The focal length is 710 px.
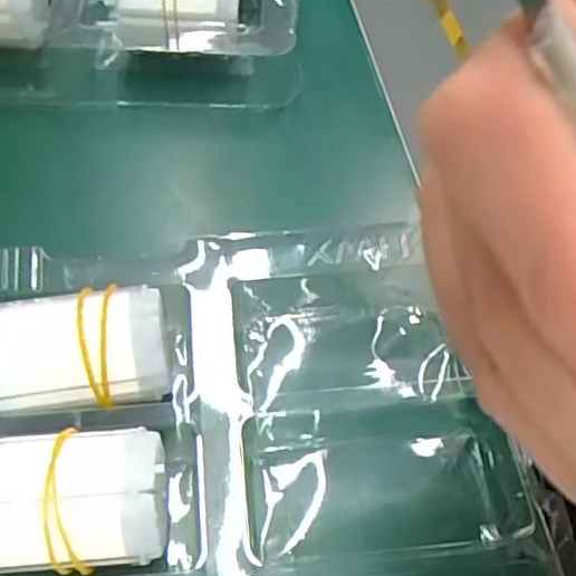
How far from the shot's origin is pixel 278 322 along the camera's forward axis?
27.2 centimetres

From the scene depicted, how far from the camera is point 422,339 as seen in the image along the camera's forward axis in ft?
0.876

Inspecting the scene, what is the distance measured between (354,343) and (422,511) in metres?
0.067

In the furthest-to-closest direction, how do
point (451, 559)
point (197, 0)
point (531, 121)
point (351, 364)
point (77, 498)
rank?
point (197, 0) > point (351, 364) > point (451, 559) > point (77, 498) > point (531, 121)

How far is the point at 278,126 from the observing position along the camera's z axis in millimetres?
329

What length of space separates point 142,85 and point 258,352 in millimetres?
150

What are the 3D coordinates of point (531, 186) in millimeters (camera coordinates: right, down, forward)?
(28, -11, 81)

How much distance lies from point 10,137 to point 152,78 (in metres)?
0.071

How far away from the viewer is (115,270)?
0.910ft

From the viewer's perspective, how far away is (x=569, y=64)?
0.082 metres

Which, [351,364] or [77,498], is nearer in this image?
[77,498]

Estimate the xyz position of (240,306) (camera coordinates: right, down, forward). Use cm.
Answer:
(-1.8, 0.7, 27.0)

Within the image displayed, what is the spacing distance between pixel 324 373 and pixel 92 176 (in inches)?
5.35

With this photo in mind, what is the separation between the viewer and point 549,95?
82 millimetres

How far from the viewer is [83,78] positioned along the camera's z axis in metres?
0.338

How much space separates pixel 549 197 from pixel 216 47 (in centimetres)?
27.4

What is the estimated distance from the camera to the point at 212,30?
32.6 centimetres

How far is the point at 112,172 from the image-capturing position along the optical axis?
1.026 ft

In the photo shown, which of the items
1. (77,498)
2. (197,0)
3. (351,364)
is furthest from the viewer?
(197,0)

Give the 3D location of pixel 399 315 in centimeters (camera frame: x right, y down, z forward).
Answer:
(4.3, 1.1, 27.4)

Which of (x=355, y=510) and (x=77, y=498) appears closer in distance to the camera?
(x=77, y=498)

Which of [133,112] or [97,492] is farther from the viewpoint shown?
[133,112]

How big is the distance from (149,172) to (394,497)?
17.3 cm
